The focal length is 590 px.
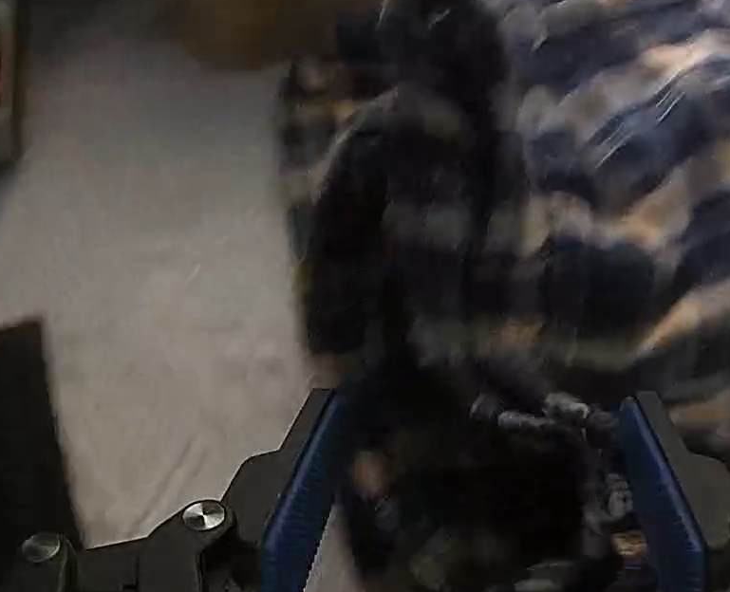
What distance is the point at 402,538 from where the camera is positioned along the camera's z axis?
0.124 metres

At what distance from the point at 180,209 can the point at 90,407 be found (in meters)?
0.072

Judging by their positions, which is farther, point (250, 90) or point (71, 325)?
point (250, 90)

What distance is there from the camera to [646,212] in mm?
142

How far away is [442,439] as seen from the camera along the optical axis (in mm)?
126

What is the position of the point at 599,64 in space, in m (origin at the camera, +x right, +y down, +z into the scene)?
(0.075, -0.076, 0.169)

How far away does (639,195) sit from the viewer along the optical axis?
0.144 meters

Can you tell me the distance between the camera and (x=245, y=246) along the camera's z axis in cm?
17.8

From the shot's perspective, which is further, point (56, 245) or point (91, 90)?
point (91, 90)

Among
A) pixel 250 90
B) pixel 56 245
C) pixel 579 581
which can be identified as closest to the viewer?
pixel 579 581

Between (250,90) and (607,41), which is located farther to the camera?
(250,90)

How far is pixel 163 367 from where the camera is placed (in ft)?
0.508

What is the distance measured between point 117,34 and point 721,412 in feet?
0.965

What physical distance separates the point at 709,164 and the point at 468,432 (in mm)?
107

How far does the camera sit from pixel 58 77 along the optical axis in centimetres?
23.0

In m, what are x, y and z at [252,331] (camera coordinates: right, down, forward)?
(-0.032, 0.010, 0.162)

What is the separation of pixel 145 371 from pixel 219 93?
12.2cm

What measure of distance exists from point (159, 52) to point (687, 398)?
0.817ft

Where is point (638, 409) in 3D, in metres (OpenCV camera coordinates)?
(0.049, 0.021, 0.096)

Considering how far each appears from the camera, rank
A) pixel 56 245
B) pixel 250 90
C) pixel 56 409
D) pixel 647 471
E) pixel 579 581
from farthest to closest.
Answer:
1. pixel 250 90
2. pixel 56 245
3. pixel 56 409
4. pixel 579 581
5. pixel 647 471

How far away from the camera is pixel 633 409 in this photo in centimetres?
9.7

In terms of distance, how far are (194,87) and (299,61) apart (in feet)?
0.152

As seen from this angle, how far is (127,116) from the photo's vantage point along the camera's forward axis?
21.3 centimetres
